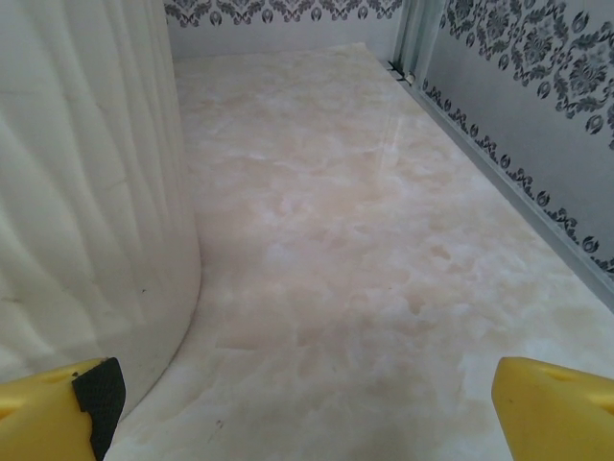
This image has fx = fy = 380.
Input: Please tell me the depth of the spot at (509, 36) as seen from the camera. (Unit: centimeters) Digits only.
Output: 36.2
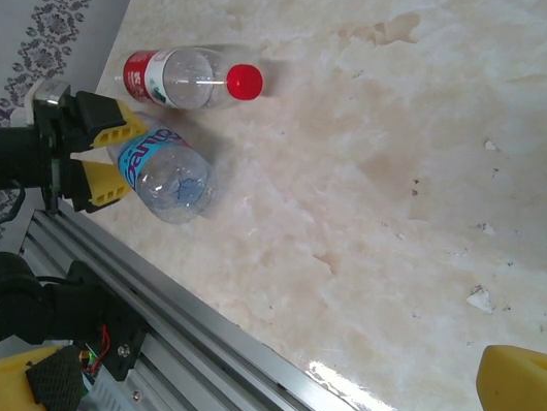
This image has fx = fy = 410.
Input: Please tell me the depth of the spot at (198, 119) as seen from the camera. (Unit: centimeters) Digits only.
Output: 46.4
